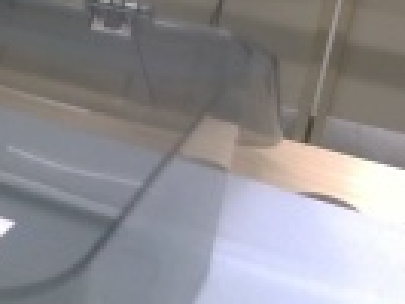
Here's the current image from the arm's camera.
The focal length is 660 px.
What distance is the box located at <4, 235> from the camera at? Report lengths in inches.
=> 11.2
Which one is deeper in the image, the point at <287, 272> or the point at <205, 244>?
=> point at <287, 272>
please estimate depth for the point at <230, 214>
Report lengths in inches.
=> 12.7
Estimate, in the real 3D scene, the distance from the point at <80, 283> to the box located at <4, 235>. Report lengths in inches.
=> 6.9
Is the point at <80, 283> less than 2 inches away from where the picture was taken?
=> no
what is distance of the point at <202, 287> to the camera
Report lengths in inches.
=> 10.7
